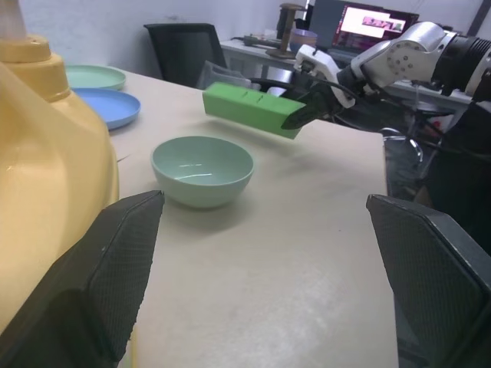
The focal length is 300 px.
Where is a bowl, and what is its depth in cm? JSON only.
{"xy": [202, 172], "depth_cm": 44.5}
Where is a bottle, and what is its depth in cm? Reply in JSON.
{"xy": [58, 166], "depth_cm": 10.1}
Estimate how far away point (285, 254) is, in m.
0.351
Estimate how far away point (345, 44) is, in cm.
142.9
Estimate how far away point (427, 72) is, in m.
0.413
